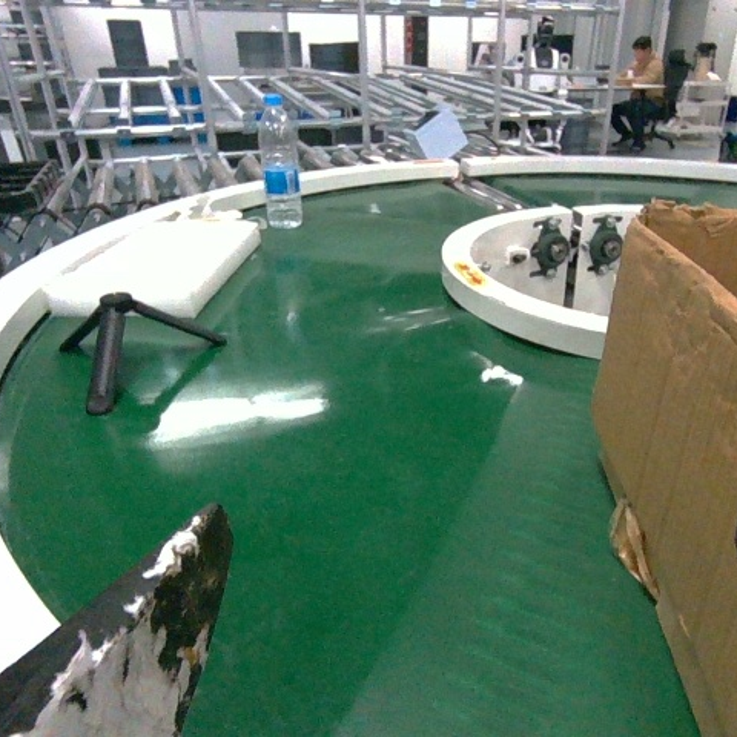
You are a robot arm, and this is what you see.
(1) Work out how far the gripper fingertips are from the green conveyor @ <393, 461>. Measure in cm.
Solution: roughly 40.2cm
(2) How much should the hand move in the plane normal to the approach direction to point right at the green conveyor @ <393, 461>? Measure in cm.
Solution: left 4.3cm; down 23.6cm
